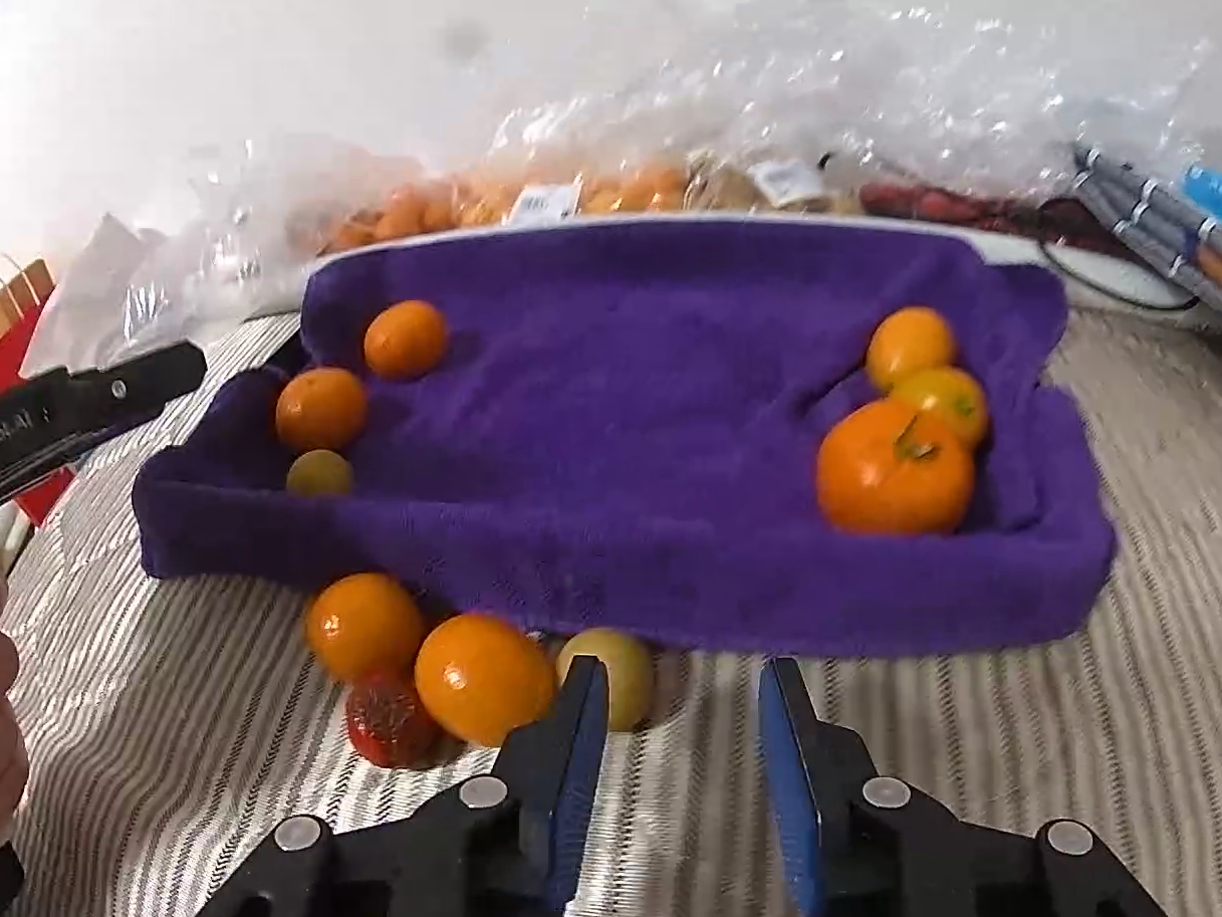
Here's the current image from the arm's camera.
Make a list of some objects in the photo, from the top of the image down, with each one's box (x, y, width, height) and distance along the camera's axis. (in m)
orange fruit: [420, 184, 37, 50]; 0.406 m
orange fruit: [374, 189, 50, 52]; 0.393 m
purple towel-lined tray: [134, 217, 981, 439]; 0.228 m
orange fruit: [327, 218, 48, 35]; 0.358 m
orange fruit: [363, 300, 86, 80]; 0.253 m
orange fruit: [866, 306, 91, 86]; 0.209 m
orange fruit: [890, 367, 100, 84]; 0.178 m
orange fruit: [275, 368, 91, 85]; 0.219 m
orange fruit: [816, 399, 159, 134]; 0.149 m
yellow-green round fruit: [285, 449, 68, 48]; 0.196 m
orange fruit: [303, 572, 122, 112]; 0.150 m
orange fruit: [415, 614, 141, 133]; 0.135 m
yellow-green round fruit: [557, 629, 97, 102]; 0.143 m
red fruit: [345, 674, 97, 94]; 0.134 m

